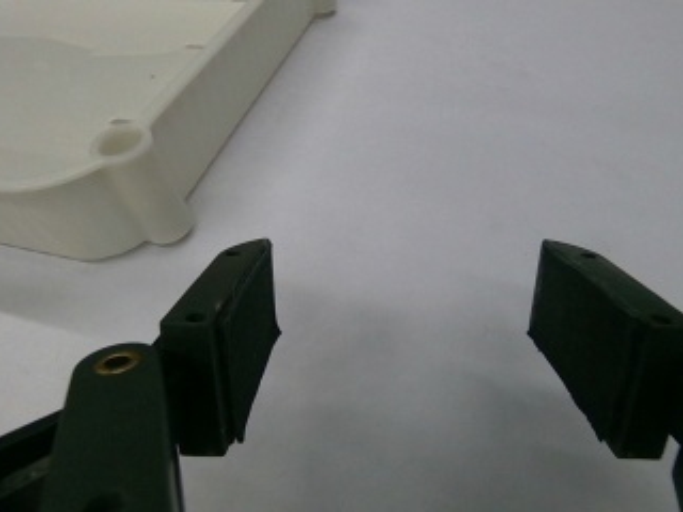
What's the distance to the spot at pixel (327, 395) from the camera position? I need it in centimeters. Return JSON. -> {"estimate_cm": 12}
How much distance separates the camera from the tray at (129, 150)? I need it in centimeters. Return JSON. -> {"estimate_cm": 13}
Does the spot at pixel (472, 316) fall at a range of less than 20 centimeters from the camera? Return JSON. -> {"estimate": true}
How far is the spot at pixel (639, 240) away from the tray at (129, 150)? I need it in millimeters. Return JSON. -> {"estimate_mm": 153}
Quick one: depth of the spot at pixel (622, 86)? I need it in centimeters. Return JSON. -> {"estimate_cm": 18}
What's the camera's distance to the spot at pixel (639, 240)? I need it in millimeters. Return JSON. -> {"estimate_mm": 137}
